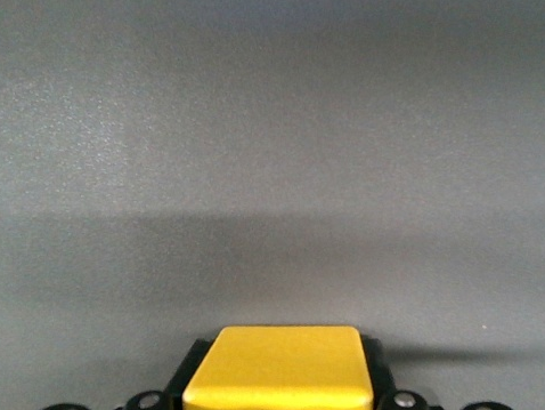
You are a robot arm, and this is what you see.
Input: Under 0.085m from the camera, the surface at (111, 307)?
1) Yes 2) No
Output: 2
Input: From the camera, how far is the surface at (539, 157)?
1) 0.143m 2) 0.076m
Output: 1
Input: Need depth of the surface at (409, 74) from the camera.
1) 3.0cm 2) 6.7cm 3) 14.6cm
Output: 3
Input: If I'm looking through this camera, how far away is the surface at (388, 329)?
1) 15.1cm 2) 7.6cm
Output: 1
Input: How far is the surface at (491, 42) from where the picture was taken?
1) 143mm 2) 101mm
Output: 1
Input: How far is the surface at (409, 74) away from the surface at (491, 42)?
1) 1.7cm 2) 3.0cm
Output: 2
